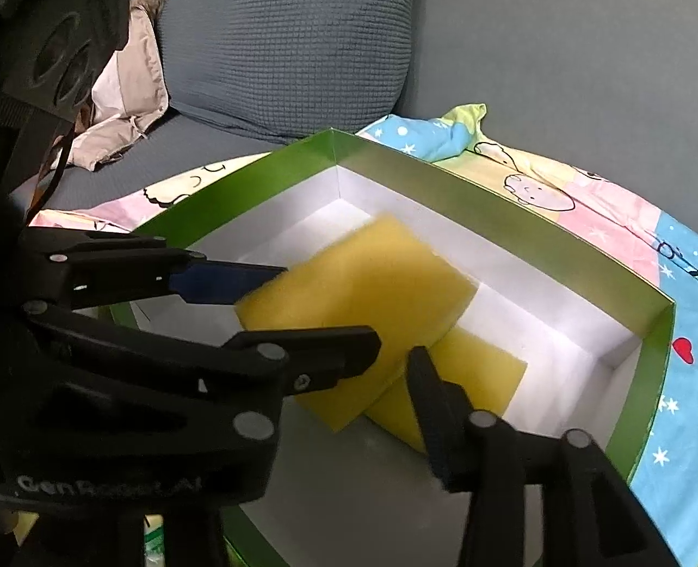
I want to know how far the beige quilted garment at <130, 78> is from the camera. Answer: 0.406 meters
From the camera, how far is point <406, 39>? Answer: 0.316 meters
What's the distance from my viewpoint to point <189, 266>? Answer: 0.123 meters
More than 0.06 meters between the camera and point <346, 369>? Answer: Yes
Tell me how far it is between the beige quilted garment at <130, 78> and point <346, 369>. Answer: 0.614 meters
